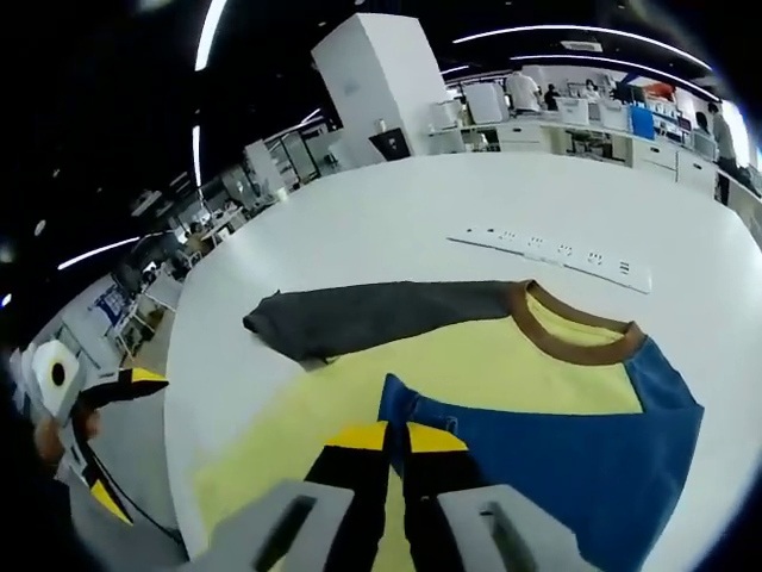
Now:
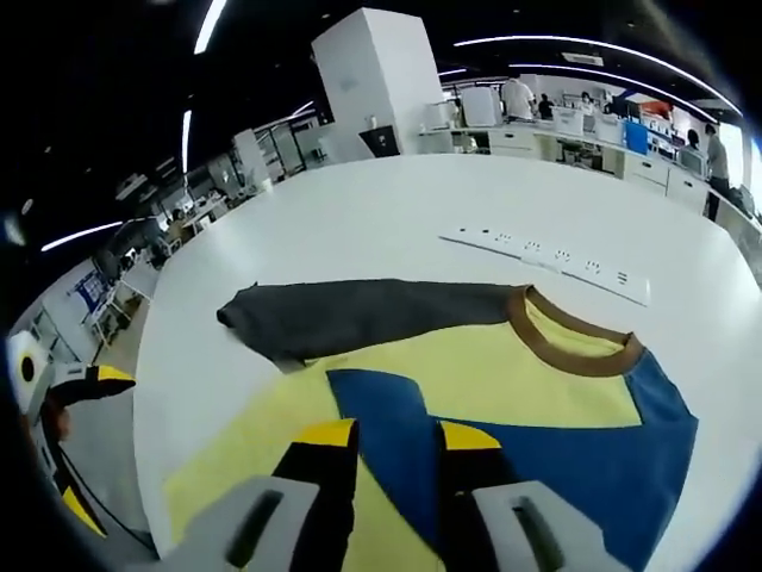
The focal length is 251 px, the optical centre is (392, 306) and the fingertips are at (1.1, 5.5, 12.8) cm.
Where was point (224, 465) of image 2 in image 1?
[252, 458]
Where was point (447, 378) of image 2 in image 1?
[452, 370]
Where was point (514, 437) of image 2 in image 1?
[515, 425]
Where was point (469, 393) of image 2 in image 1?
[473, 384]
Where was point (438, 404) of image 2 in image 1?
[444, 394]
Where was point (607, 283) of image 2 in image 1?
[609, 273]
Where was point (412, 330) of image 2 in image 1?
[422, 328]
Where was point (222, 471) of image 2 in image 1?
[250, 464]
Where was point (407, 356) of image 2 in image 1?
[416, 352]
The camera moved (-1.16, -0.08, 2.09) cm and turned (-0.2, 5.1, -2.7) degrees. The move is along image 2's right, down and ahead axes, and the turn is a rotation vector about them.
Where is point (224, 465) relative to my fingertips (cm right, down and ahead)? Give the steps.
Match in image 1: (252, 458)
Lens distortion: too large to triangulate
Depth ≈ 15.6 cm
Right of the camera ≈ -15.3 cm
Down from the camera ≈ 14.5 cm
From the fingertips = (right, down, depth) - fingertips = (-15.3, 14.5, 15.6) - (1.1, 5.5, 12.8) = (-16.4, 9.0, 2.8) cm
Between the fingers? no
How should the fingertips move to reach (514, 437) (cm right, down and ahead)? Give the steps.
Match in image 1: (515, 425)
Lens distortion: too large to triangulate
Depth ≈ 13.4 cm
Right of the camera ≈ 8.0 cm
Down from the camera ≈ 8.6 cm
From the fingertips = (right, down, depth) - fingertips = (8.0, 8.6, 13.4) - (1.1, 5.5, 12.8) = (6.9, 3.1, 0.6) cm
Between the fingers? no
